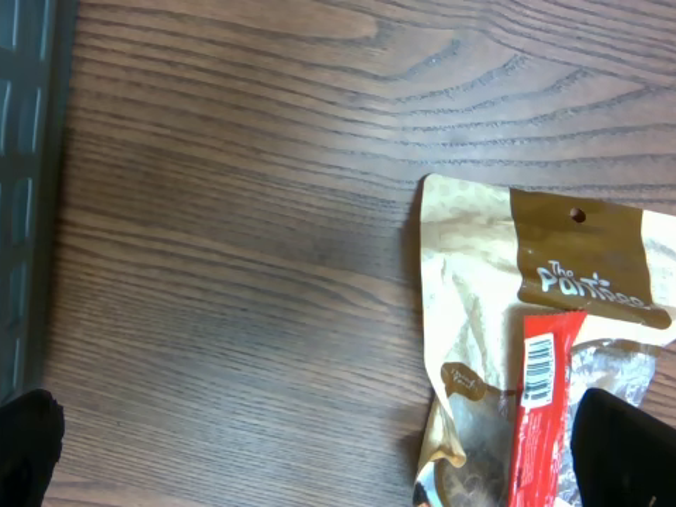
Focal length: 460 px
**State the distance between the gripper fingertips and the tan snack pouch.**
0.163 m.

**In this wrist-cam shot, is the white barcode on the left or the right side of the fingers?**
Right.

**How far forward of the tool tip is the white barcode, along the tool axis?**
0.094 m.

